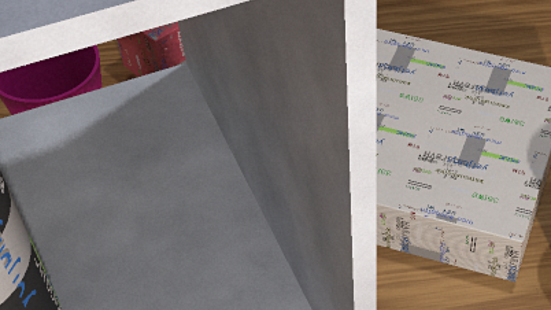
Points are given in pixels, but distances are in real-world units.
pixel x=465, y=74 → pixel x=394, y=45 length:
71 millimetres
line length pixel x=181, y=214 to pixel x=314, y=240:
120 millimetres
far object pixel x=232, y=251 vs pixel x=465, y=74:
pixel x=465, y=74
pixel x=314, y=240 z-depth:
393 millimetres
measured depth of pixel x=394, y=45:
855 millimetres
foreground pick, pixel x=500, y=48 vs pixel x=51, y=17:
pixel x=51, y=17
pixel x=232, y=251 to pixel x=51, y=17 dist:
258 millimetres
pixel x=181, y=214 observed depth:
494 millimetres
